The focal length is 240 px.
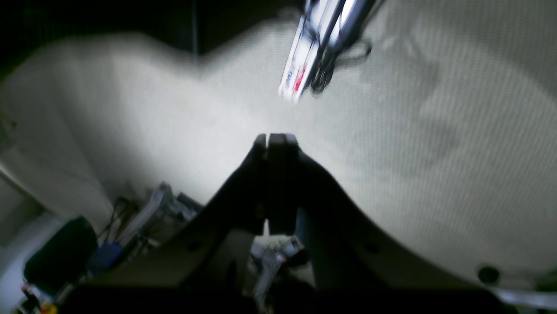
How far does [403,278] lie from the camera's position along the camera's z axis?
47 mm
